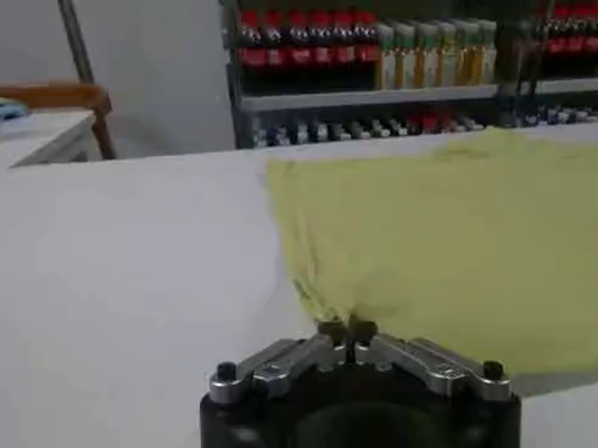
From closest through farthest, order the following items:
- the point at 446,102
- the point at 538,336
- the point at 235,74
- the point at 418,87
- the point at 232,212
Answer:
the point at 538,336 < the point at 232,212 < the point at 235,74 < the point at 418,87 < the point at 446,102

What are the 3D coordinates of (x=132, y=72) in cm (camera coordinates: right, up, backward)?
(-71.4, 65.0, -176.8)

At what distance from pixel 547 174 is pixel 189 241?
46.0 cm

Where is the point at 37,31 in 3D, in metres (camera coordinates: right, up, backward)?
(-1.045, 0.772, -1.670)

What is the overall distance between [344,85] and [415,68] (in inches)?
9.93

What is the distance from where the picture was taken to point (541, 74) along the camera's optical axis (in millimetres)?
1377

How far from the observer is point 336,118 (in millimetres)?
1579

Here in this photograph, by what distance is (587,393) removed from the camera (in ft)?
0.744

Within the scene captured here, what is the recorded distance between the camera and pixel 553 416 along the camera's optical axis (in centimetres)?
21.5

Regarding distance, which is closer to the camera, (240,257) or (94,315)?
(94,315)

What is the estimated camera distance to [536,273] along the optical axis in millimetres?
330

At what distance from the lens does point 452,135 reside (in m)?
0.674

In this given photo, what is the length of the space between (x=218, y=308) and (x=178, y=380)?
0.069 meters

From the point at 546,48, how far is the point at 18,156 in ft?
5.164

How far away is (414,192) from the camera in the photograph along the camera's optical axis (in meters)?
0.481

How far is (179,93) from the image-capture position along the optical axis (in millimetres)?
1817

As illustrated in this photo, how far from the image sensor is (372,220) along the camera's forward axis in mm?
425

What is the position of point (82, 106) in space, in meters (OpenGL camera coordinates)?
(-0.789, 0.428, -1.511)

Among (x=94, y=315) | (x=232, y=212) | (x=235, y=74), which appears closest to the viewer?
(x=94, y=315)

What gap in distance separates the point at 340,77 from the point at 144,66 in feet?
2.995

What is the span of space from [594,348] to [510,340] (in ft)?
0.173

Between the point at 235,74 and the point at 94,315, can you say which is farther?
the point at 235,74

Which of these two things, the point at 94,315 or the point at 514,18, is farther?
the point at 514,18
